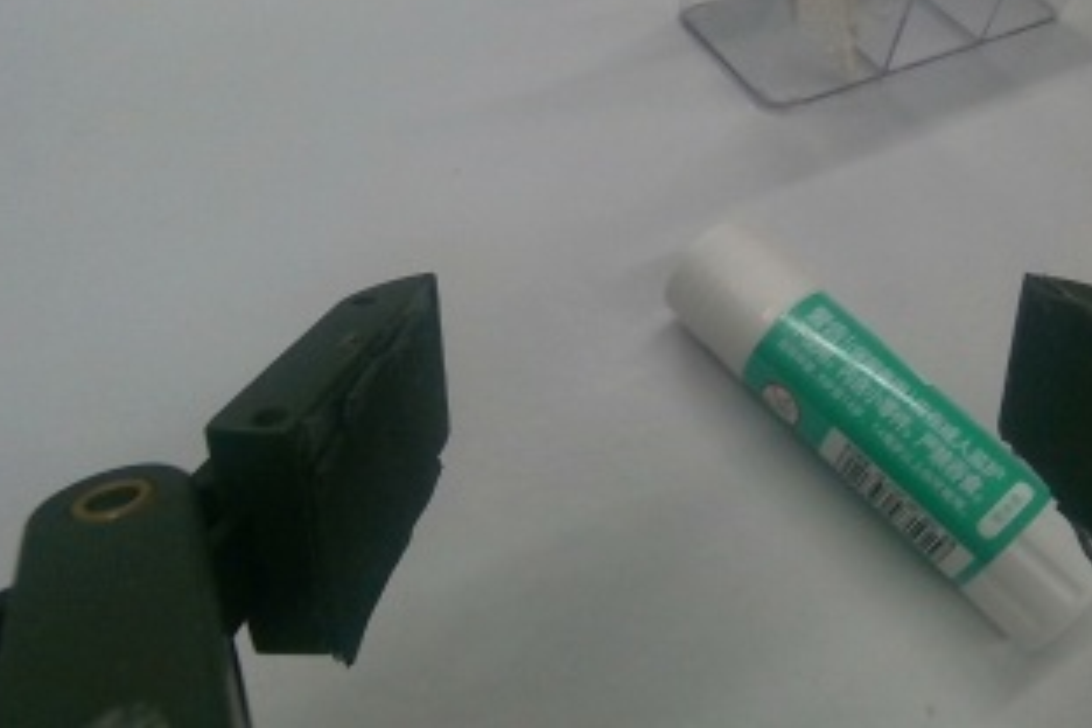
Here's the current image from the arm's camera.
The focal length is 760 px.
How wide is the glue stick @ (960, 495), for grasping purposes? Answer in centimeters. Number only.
2.4
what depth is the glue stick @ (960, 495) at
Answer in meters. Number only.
0.133
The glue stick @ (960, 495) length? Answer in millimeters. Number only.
97
